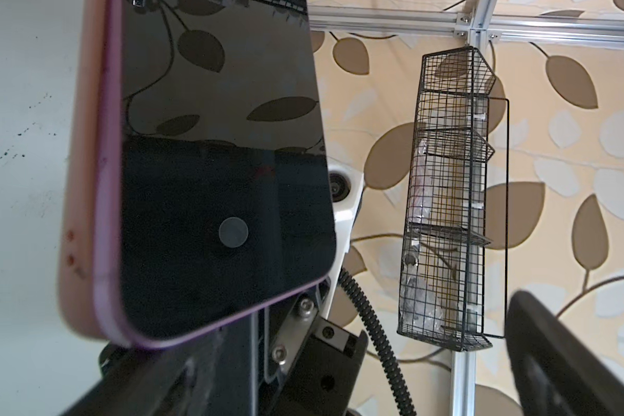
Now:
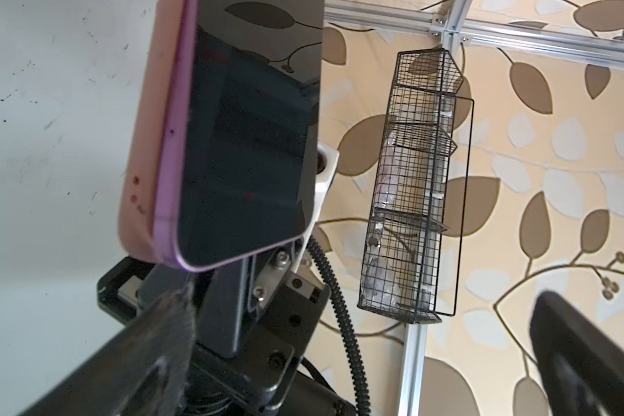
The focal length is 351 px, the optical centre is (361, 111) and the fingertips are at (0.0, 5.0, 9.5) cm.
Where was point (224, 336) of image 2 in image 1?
out of view
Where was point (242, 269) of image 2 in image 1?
[252, 331]
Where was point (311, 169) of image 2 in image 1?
[326, 202]
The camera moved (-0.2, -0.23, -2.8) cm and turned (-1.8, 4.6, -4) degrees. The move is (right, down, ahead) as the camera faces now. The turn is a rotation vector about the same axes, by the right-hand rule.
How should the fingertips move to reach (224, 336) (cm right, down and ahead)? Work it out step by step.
Same point in image 1: out of view, so can't triangulate
Depth by eye ≈ 15.5 cm
Right of the camera ≈ -6.1 cm
Down from the camera ≈ 9.3 cm
Offset = (right, down, depth) − fingertips = (-6.1, 9.3, 15.5) − (0.0, 5.0, 9.5) = (-6.1, 4.3, 6.0) cm
Between the fingers? no
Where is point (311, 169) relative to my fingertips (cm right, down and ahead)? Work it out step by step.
Same point in image 1: (326, 202)
Lens distortion: small, but non-square pixels can throw off triangulation
Depth by eye ≈ 15.0 cm
Right of the camera ≈ -2.2 cm
Down from the camera ≈ 2.3 cm
Offset = (right, down, depth) − fingertips = (-2.2, 2.3, 15.0) − (0.0, 5.0, 9.5) = (-2.2, -2.7, 5.5) cm
Between the fingers? no
